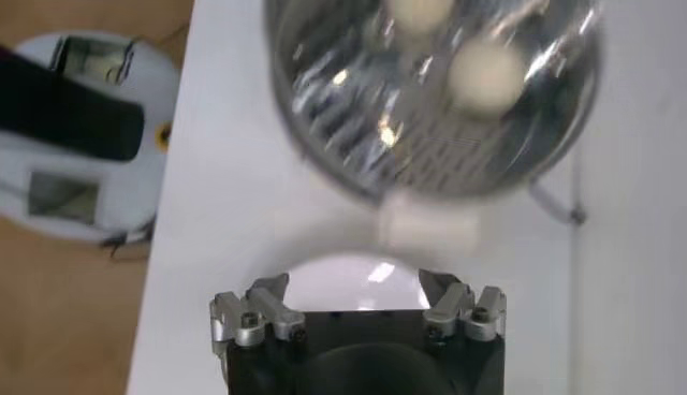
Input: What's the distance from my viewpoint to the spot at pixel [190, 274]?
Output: around 0.459 meters
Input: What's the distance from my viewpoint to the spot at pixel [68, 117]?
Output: around 0.820 meters
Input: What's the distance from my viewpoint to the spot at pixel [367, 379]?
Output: around 0.121 meters
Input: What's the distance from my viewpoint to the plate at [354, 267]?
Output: around 0.471 meters
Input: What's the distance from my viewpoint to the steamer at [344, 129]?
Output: around 0.354 meters
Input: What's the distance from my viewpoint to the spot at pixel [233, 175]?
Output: around 0.482 meters
